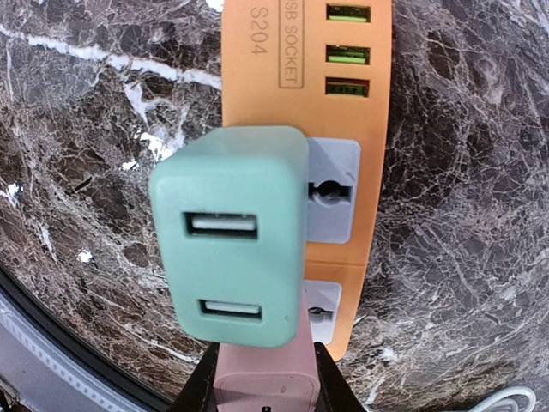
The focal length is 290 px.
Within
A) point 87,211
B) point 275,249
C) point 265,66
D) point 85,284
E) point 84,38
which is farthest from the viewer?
point 85,284

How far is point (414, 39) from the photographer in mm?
90

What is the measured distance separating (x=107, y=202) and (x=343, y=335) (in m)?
0.132

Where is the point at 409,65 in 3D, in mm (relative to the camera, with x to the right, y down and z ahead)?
(55, -54, 95)

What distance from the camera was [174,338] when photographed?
172 mm

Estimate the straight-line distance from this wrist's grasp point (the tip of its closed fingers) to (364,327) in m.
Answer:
0.075

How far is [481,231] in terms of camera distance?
114mm

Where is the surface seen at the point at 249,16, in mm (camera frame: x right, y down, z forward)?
(-5, -54, 71)

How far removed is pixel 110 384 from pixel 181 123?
26.0 cm

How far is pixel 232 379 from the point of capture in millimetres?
67

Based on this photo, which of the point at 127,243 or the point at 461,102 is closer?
the point at 461,102

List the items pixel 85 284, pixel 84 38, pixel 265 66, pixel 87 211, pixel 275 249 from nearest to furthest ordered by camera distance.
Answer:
pixel 275 249, pixel 265 66, pixel 84 38, pixel 87 211, pixel 85 284

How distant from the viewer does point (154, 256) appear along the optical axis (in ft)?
0.484

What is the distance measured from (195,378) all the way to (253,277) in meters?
0.043

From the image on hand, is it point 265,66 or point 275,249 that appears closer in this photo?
point 275,249

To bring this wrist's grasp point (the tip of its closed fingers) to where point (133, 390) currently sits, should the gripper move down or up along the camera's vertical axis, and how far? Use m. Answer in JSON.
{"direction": "down", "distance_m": 0.119}

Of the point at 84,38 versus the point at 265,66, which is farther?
the point at 84,38

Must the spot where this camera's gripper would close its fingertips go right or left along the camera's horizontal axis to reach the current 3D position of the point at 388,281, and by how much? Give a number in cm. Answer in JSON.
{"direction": "right", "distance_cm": 5.9}

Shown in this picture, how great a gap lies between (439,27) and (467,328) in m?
0.159

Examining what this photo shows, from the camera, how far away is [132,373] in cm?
20.4

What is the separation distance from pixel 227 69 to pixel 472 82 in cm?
9.6

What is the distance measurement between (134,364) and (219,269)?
0.210 meters

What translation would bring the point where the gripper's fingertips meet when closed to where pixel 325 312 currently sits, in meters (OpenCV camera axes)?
(0.023, -0.010, 0.017)

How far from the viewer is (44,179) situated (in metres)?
0.143

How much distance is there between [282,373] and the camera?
66 millimetres

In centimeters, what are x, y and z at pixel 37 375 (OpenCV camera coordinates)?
(-31.1, 22.9, 26.8)

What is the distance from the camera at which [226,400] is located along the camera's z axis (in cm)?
7.0
